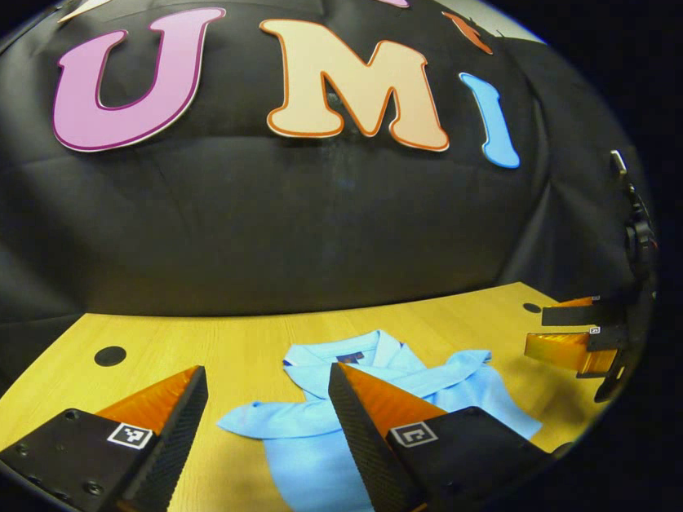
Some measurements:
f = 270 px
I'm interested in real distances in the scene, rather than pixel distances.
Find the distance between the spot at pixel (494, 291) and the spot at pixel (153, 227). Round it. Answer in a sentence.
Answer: I get 30 inches.
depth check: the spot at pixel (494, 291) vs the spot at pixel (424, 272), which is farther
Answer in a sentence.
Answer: The spot at pixel (494, 291) sits farther back.
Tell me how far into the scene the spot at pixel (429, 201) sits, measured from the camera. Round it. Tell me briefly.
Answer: Depth: 18 inches.
